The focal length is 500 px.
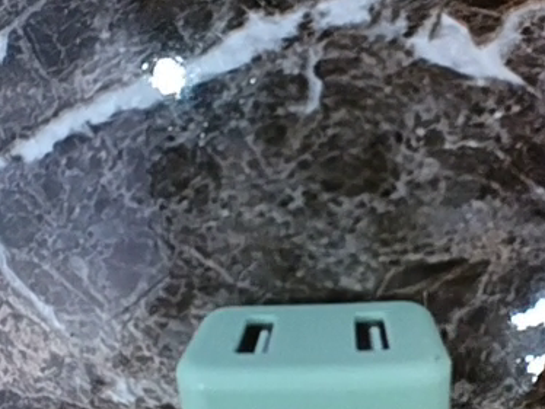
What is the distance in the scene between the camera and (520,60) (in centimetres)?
7.6

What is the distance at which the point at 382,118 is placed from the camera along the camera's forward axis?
83 millimetres

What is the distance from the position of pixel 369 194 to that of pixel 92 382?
0.251ft

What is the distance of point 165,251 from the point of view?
0.096 meters

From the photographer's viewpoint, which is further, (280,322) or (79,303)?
(79,303)

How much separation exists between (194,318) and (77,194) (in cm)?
3.5

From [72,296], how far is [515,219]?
0.301 ft

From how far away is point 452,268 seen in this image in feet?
0.280

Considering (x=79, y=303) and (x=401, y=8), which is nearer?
(x=401, y=8)

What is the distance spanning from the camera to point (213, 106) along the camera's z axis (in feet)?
0.291

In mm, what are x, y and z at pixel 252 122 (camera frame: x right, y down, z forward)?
(-4, -14, 88)

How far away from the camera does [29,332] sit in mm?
109

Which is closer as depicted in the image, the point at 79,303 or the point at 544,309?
the point at 544,309

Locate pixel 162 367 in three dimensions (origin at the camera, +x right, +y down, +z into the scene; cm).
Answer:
(-2.4, 3.5, 10.2)

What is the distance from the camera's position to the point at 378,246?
0.286ft

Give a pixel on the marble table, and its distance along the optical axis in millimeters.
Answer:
(152, 137), 92 millimeters

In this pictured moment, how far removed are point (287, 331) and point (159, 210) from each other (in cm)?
3.5

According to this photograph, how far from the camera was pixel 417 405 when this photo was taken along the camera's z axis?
6.3cm
